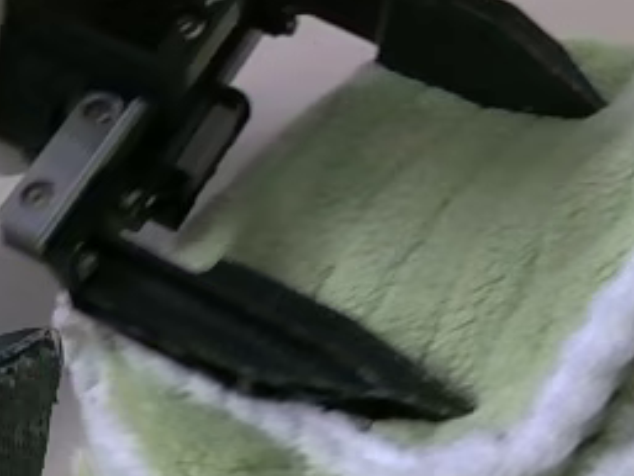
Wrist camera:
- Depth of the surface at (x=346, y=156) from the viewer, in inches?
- 8.1in
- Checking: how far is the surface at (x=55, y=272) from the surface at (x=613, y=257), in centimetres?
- 9.5cm
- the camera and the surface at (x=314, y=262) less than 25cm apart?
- yes
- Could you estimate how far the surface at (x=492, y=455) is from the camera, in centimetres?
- 14.3cm
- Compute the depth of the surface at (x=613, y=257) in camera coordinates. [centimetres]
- 15.9cm
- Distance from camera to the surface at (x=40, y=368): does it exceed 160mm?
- no
